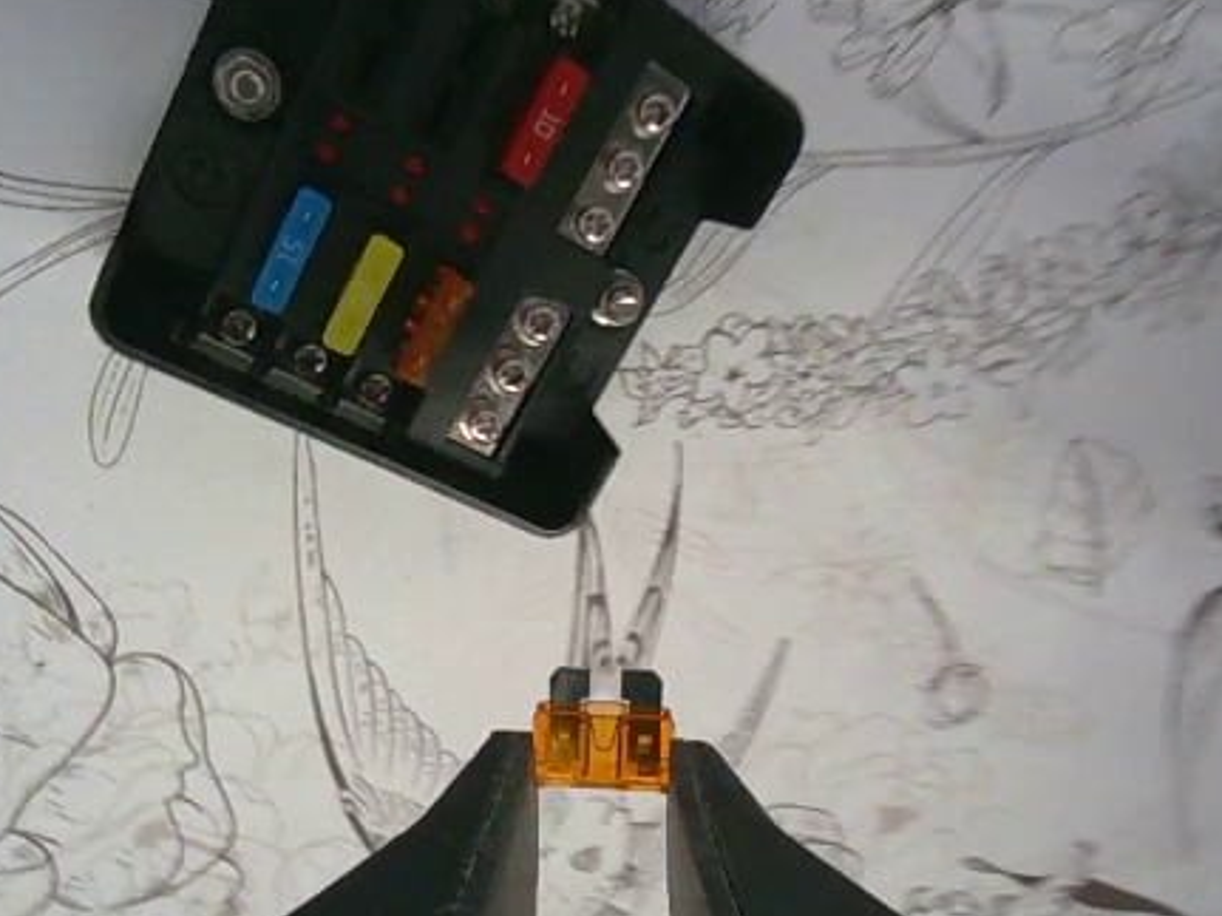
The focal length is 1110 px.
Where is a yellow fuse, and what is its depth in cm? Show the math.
Pixel: (378, 265)
Edge pixels: (336, 350), (389, 240)
Span in the image = √((389 − 336)² + (350 − 240)²) = 122 px
Actual span ≈ 1.9 cm
Depth = focal length × actual span / span in the image = 1110 × 1.9 / 122 = 17.3 cm
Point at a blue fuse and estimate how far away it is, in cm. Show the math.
Pixel: (296, 236)
Edge pixels: (263, 312), (317, 194)
Span in the image = √((317 − 263)² + (312 − 194)²) = 130 px
Actual span ≈ 1.9 cm
Depth = focal length × actual span / span in the image = 1110 × 1.9 / 130 = 16.2 cm
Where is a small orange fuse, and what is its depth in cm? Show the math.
Pixel: (611, 747)
Edge pixels: (534, 730), (673, 730)
Span in the image = 673 − 534 = 139 px
Actual span ≈ 1.8 cm
Depth = focal length × actual span / span in the image = 1110 × 1.8 / 139 = 14.4 cm
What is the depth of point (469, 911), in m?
0.086
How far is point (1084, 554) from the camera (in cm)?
29.7
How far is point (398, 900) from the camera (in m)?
0.088
